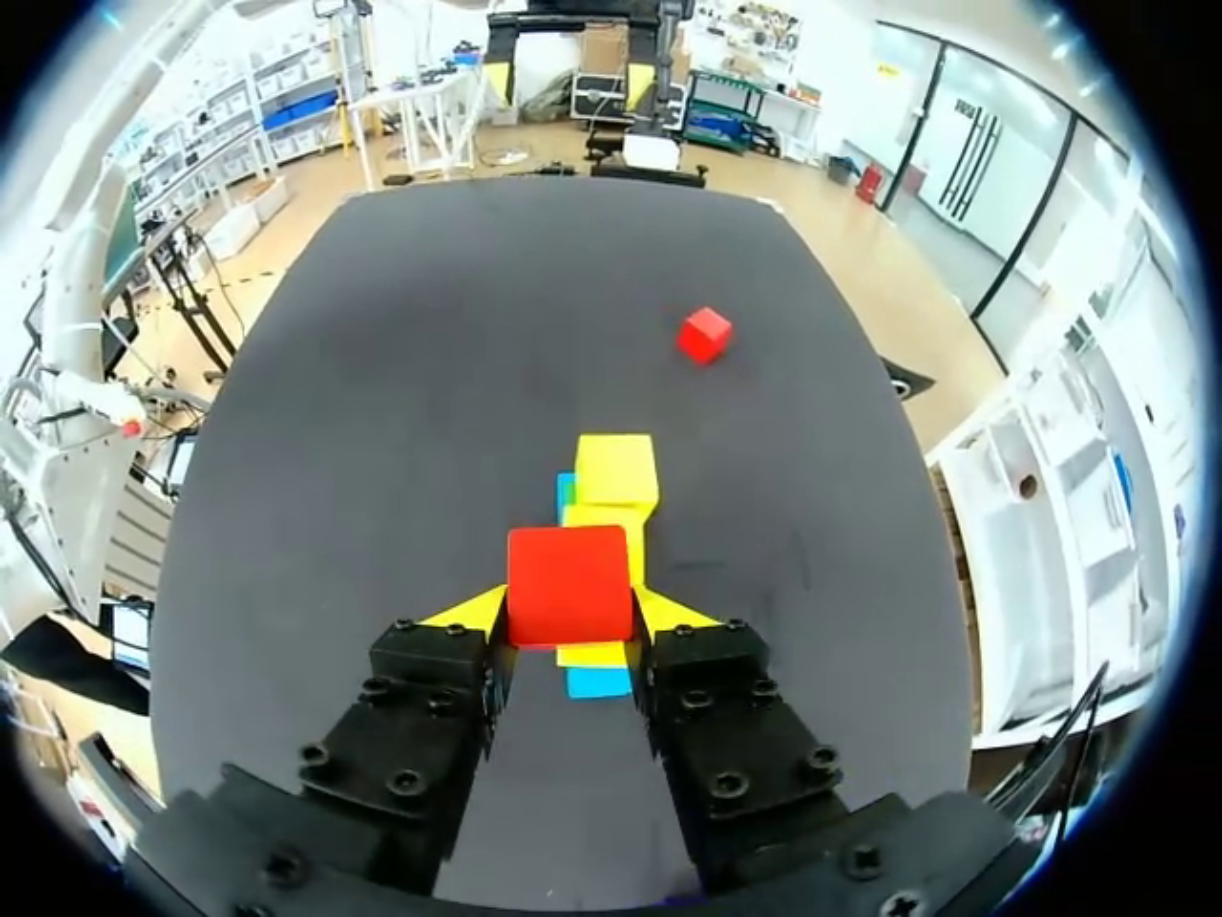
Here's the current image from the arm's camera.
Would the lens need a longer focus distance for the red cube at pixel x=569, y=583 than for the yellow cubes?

No.

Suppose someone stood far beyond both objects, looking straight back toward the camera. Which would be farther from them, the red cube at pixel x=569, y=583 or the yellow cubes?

The red cube.

